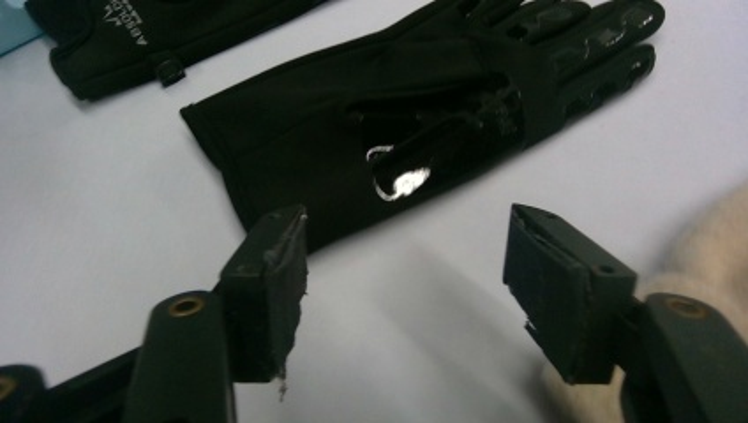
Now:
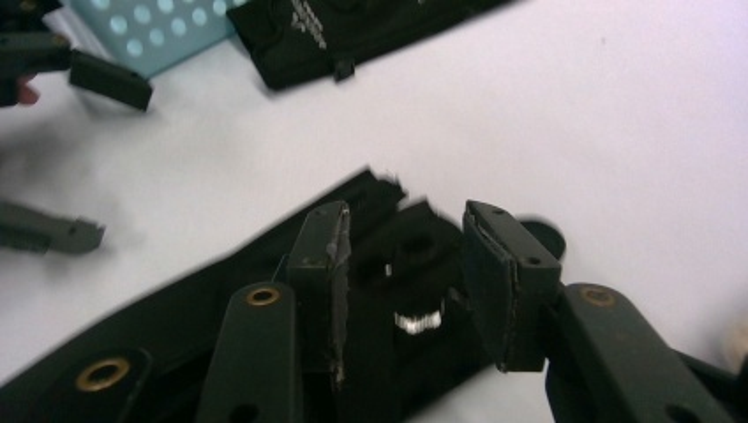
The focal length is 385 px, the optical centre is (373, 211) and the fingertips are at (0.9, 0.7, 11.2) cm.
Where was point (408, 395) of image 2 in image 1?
out of view
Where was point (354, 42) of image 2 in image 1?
[182, 37]
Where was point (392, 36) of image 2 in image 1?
[229, 28]
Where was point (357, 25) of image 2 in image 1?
[185, 17]
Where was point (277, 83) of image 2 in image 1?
[87, 91]
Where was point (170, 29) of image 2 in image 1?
out of view
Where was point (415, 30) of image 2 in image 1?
[256, 20]
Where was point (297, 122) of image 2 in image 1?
[113, 138]
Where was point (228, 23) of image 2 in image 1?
[32, 19]
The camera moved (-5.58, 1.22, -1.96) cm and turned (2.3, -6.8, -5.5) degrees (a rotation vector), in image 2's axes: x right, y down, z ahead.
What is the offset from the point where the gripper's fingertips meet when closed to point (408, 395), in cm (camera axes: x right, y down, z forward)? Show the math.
In image 1: out of view, so can't triangulate
Estimated depth ≈ 13.5 cm
Right of the camera = (x - centre x) * depth / focal length = (408 - 373) * 13.5 / 385 = 1.2 cm
Down from the camera = (y - centre y) * depth / focal length = (395 - 211) * 13.5 / 385 = 6.5 cm
Offset = (right, down, depth) - fingertips = (1.2, 6.5, 13.5) - (0.9, 0.7, 11.2) = (0.3, 5.8, 2.3) cm
If I closed now, would that point be between the fingertips? no
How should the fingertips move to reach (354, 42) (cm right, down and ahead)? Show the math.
In image 1: (182, 37)
Lens distortion: small
Corrected for the turn = (182, 37) rotated by (-2.3, 6.8, 5.5) degrees = (254, 49)
Parallax in x = 254 - 354 = -100 px
Pixels from centre = 254 - 373 = -119 px
Depth = (focal length * move right - pixels from centre * move ahead) / parallax = (385 * (-5.58) - (-119) * (-1.96)) / (-100) = (-2148.3 - 233.24) / (-100) = -2381.54 / (-100) = 23.8 cm
Right of the camera = (x - centre x) * depth / focal length = (354 - 373) * 23.8 / 385 = -1.2 cm
Down from the camera = (y - centre y) * depth / focal length = (42 - 211) * 23.8 / 385 = -10.4 cm
Offset = (right, down, depth) - fingertips = (-1.2, -10.4, 23.8) - (0.9, 0.7, 11.2) = (-2.1, -11.1, 12.6) cm
If I closed now, would that point be between the fingertips? no
